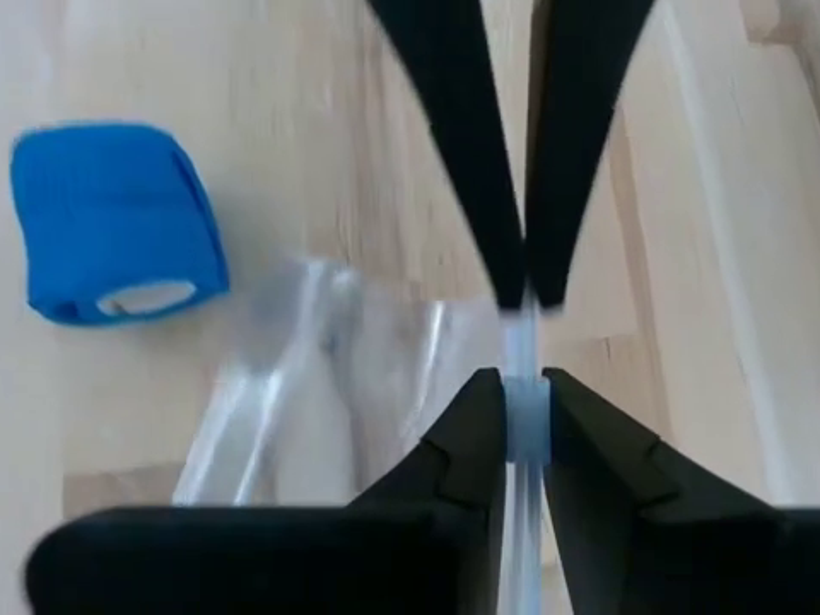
How far does the TCP still need to travel forward to reach the level of the roll?
Answer:
6.0 centimetres
Determine the left-right offset of the roll from the fingertips.
Answer:
left 11.2 centimetres
Estimate the vertical offset, in the gripper frame, from the end-effector axis to the roll.
Answer:
up 1.2 centimetres
